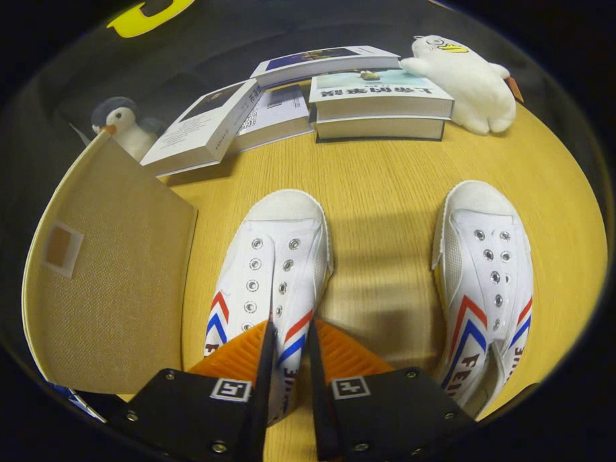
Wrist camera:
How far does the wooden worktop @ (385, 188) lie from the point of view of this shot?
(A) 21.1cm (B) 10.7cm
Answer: A
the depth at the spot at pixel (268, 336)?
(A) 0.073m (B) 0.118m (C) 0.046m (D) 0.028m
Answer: B
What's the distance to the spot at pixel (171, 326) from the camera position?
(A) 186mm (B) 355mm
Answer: A
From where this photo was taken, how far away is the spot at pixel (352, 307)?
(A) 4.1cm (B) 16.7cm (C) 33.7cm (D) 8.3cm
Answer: B
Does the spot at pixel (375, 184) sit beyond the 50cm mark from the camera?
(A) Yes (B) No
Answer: B
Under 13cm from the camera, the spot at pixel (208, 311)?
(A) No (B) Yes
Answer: A
